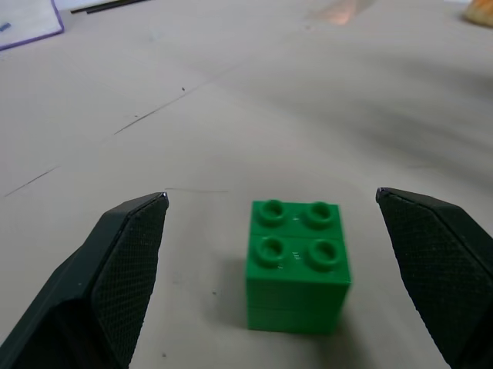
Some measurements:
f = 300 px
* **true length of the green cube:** 4.8 centimetres
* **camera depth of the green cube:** 9.3 centimetres
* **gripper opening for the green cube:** 3.1 centimetres
